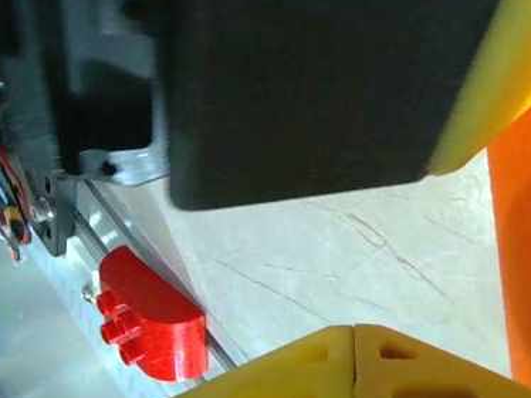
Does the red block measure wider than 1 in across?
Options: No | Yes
Yes

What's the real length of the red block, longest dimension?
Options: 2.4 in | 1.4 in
2.4 in

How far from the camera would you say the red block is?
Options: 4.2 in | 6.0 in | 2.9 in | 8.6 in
8.6 in

